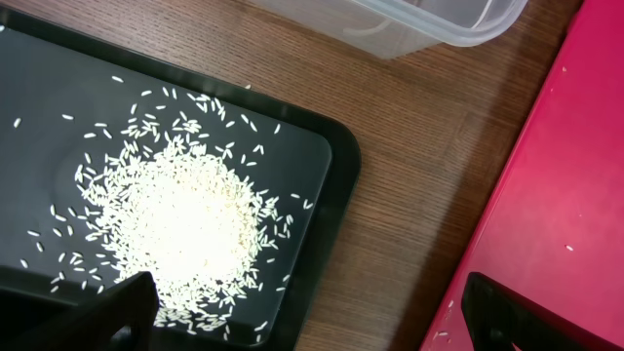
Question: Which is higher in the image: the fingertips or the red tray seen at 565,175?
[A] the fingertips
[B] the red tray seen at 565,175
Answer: B

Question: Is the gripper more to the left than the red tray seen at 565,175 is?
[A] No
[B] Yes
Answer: B

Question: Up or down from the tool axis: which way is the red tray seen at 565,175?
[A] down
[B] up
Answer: A

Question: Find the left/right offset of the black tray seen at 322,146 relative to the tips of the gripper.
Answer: 7 millimeters right.

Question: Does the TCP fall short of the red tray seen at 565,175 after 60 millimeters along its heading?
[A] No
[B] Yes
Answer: B

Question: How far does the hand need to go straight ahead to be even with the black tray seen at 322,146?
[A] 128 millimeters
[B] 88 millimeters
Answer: A

